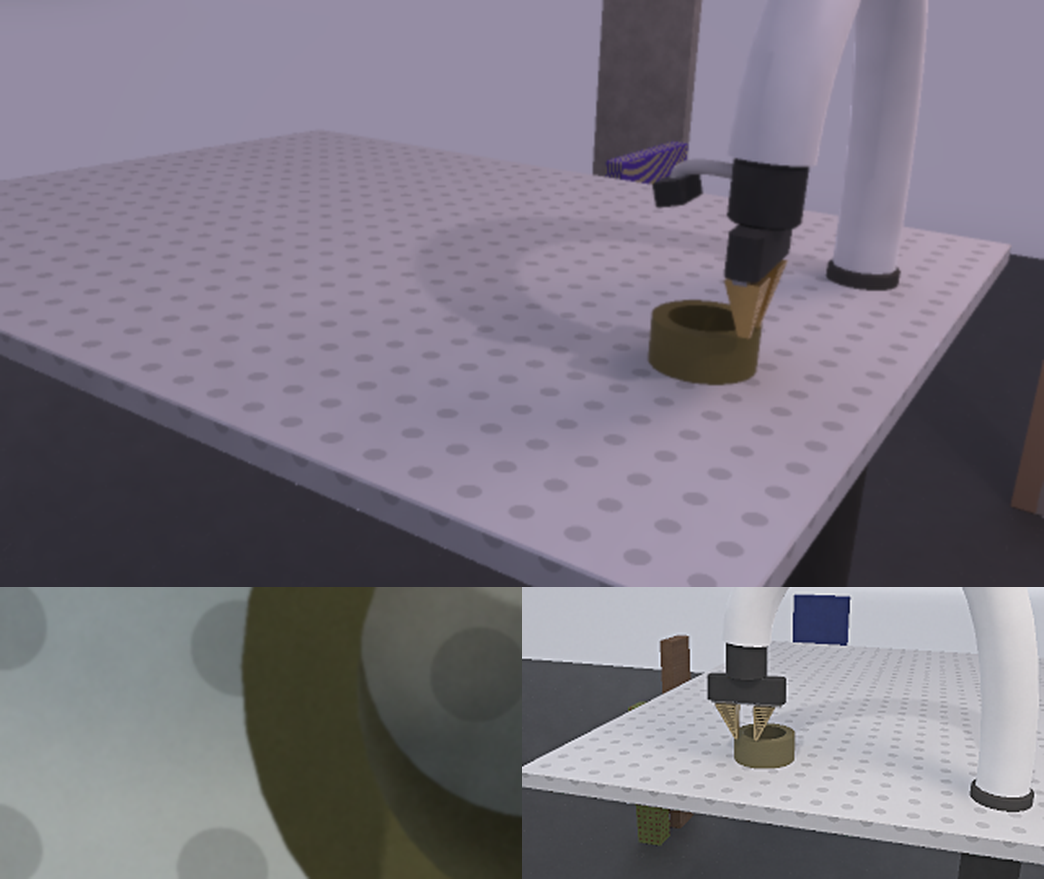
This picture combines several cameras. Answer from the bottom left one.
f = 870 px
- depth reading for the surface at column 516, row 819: 0.17 meters.
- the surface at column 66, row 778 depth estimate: 0.18 meters.
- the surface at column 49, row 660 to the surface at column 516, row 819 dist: 0.10 meters.
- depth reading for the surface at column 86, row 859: 0.19 meters.
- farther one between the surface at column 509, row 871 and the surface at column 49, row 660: The surface at column 49, row 660.
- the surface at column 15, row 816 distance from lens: 0.19 meters.
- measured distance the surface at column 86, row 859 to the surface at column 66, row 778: 0.02 meters.
